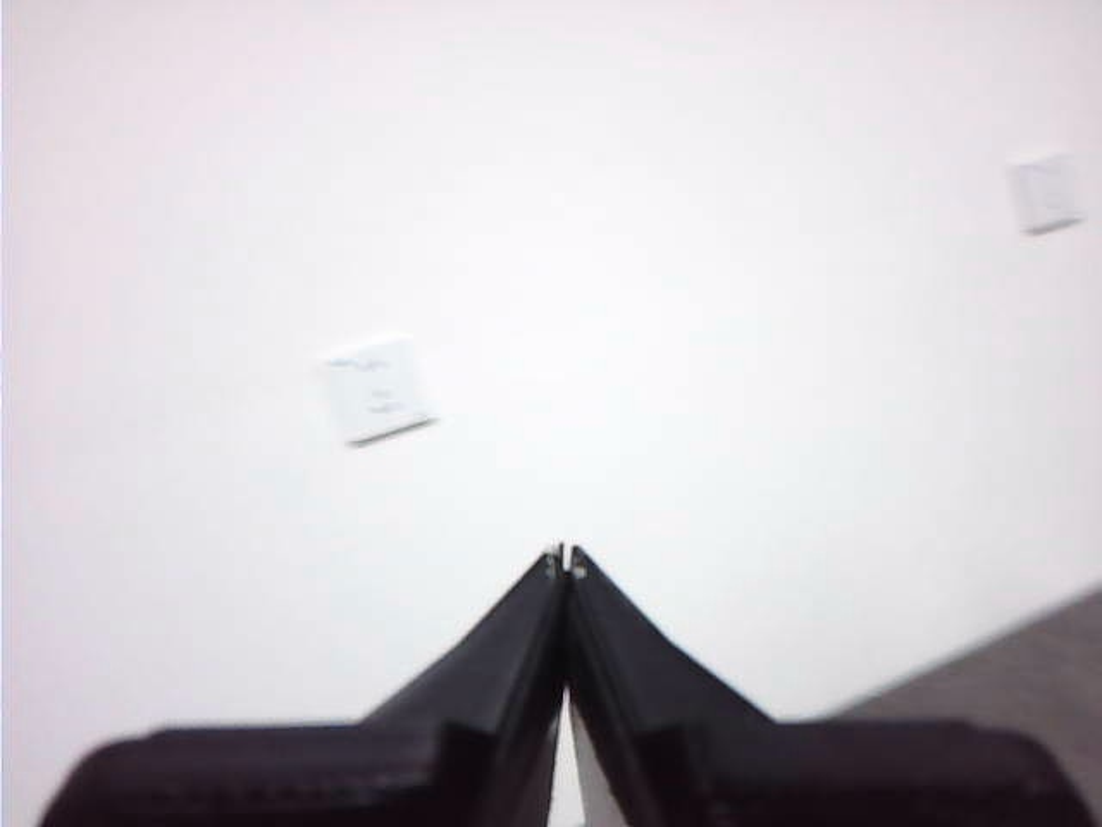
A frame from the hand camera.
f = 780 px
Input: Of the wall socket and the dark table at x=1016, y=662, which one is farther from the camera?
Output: the dark table
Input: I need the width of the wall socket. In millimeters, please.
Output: around 94 millimetres
